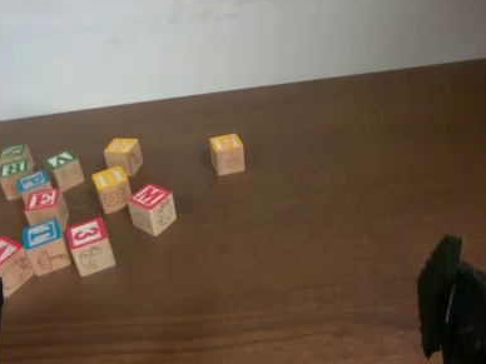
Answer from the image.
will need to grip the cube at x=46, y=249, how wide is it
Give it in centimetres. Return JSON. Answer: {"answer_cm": 3.1}
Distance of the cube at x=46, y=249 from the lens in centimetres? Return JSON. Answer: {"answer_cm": 32.8}
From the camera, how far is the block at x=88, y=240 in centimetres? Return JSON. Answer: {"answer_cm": 32.6}
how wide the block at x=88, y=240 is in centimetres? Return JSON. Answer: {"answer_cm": 3.0}
